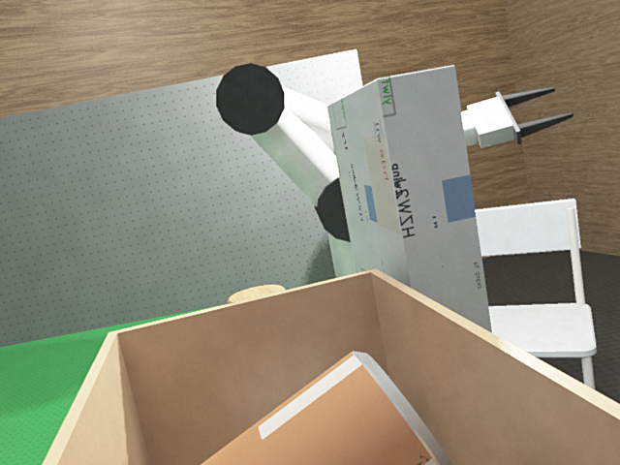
In terms of depth, which comes first from the camera: the spot at [495, 407] or the spot at [176, 456]? -> It's the spot at [495, 407].
Can you estimate how far the spot at [321, 241] is from the spot at [495, 407]? -> They're about 79.2cm apart.
Using depth, how far is the spot at [584, 366] from the spot at [176, 456]? -> 158.3cm or so.
I'd like to know which is nearer the camera: the spot at [294, 238] or the spot at [121, 370]. -> Closer: the spot at [121, 370]
Give the 3D distance separating the spot at [209, 315] and the spot at [294, 238]. -> Roughly 65.4cm.
Does the spot at [321, 241] lie farther from the camera than the spot at [584, 366]? True or false? -> False
